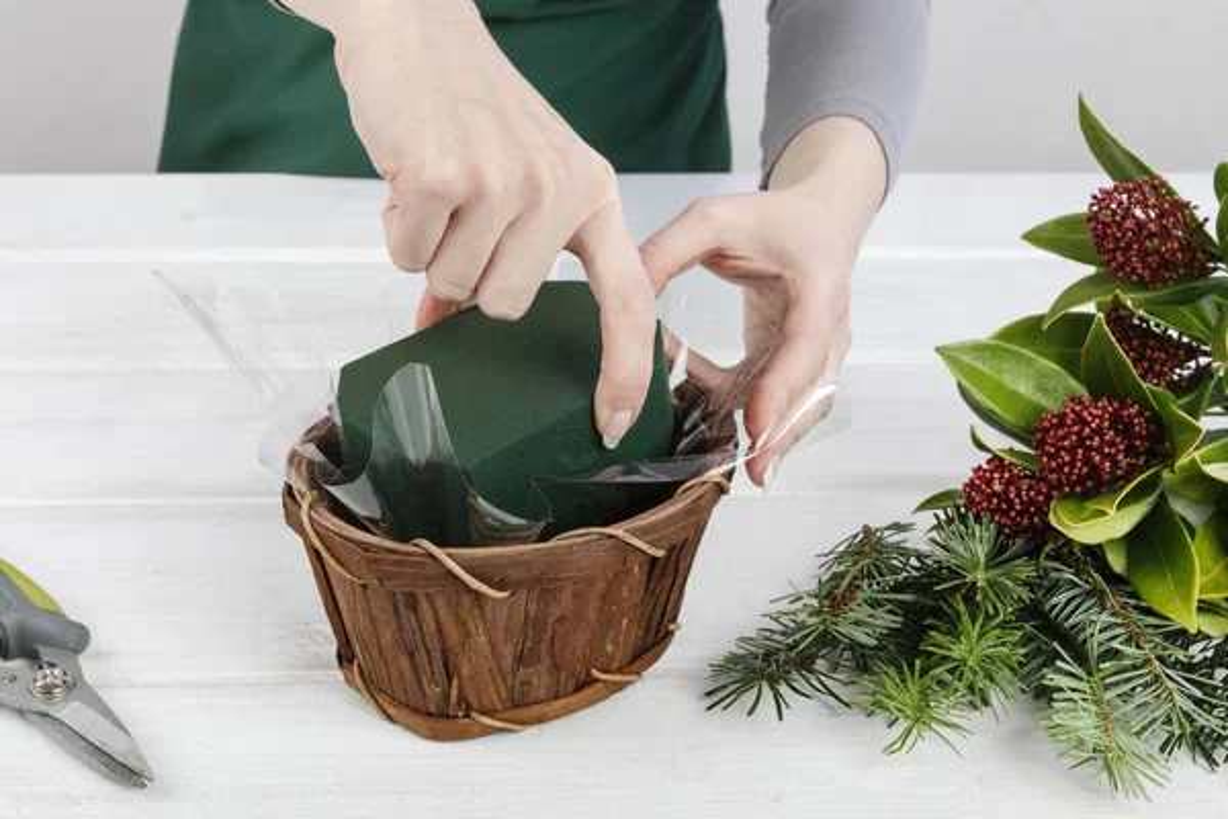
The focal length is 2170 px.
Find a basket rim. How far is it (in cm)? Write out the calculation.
Location: (477, 549)
Edge pixels: (285, 492), (719, 488)
Size in pixels = √((719 - 285)² + (492 - 488)²) = 434 px
Actual size ≈ 18.3 cm
Depth = focal length × actual size / size in pixels = 2170 × 18.3 / 434 = 91.5 cm
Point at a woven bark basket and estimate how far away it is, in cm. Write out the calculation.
Location: (500, 611)
Edge pixels: (328, 619), (680, 602)
Size in pixels = √((680 - 328)² + (619 - 602)²) = 352 px
Actual size ≈ 15.3 cm
Depth = focal length × actual size / size in pixels = 2170 × 15.3 / 352 = 94.3 cm
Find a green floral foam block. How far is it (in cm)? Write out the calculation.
Location: (502, 422)
Edge pixels: (342, 439), (670, 402)
Size in pixels = √((670 - 342)² + (439 - 402)²) = 330 px
Actual size ≈ 14.5 cm
Depth = focal length × actual size / size in pixels = 2170 × 14.5 / 330 = 95.3 cm
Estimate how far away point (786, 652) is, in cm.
98.2
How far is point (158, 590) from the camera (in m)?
1.062
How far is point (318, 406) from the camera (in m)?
1.015
